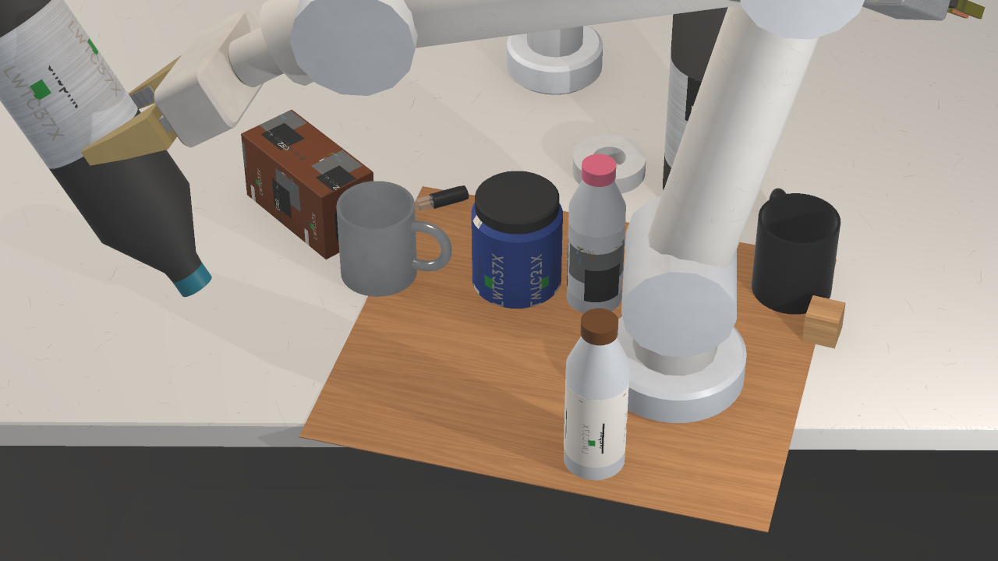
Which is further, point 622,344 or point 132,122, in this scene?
point 622,344

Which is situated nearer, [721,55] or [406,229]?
[721,55]

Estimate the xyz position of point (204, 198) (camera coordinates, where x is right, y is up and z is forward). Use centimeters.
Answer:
(-28.4, 7.9, 208.2)

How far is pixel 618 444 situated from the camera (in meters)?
1.78

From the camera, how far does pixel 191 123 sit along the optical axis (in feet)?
5.46

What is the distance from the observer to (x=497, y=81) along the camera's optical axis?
87.66 inches

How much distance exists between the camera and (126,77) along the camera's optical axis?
87.89 inches

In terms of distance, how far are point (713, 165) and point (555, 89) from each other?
0.53 metres

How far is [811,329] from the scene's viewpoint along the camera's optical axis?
6.281 feet

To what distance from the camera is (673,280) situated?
175.2 centimetres

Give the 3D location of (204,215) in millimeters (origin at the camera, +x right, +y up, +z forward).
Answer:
(-282, 62, 2063)

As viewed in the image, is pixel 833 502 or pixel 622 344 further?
pixel 833 502

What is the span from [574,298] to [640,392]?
152mm

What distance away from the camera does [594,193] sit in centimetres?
187.5

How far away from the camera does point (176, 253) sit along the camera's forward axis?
179.0 cm

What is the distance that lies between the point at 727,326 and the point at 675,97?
0.992 ft

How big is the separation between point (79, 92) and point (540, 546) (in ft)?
4.60
